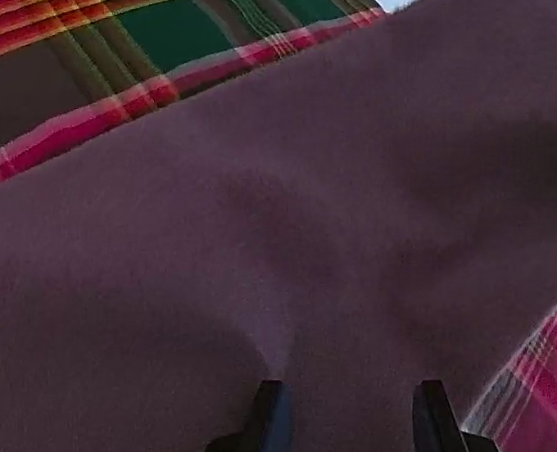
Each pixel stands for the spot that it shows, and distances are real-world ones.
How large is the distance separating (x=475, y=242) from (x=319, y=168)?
5.9cm

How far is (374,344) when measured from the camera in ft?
0.48

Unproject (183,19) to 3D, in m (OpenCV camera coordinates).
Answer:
(-0.040, -0.083, 0.186)

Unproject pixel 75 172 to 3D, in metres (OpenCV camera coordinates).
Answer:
(-0.060, -0.016, 0.139)

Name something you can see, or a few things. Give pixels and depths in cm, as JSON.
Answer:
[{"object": "purple fleece cloth", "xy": [130, 279], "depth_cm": 12.9}]

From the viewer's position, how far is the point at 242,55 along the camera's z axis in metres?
0.19

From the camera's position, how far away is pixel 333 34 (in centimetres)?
22.2

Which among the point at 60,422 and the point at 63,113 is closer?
the point at 60,422

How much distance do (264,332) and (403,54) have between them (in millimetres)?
122

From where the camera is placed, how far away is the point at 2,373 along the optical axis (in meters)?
0.11

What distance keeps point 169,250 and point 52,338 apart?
0.04 m

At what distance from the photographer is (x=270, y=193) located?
6.14 inches

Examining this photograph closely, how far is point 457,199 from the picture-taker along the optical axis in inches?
6.55

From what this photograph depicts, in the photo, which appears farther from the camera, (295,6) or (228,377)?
(295,6)

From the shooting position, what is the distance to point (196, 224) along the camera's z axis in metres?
0.14

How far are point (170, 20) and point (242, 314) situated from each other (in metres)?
0.12

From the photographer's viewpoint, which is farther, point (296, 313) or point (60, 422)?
point (296, 313)

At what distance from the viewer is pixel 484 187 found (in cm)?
16.5
